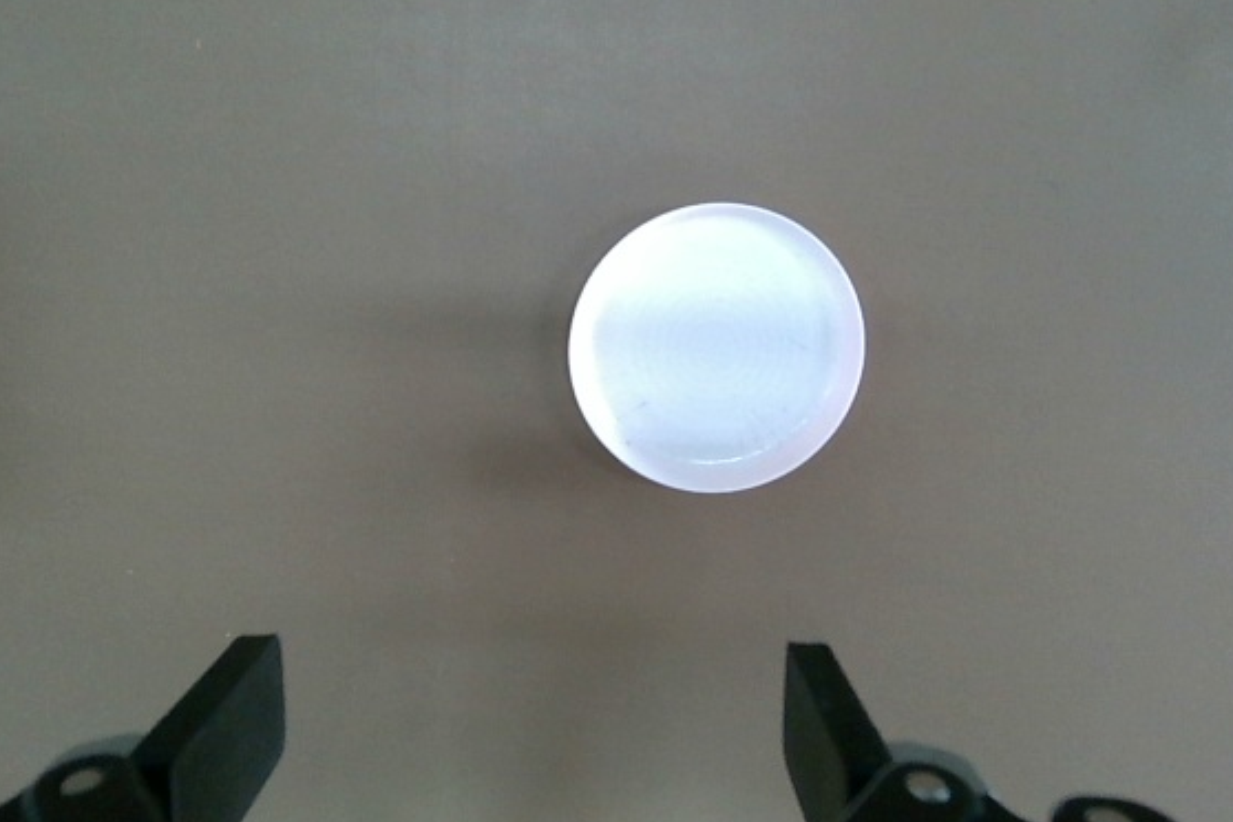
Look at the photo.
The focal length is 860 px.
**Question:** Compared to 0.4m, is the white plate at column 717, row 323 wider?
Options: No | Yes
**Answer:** No

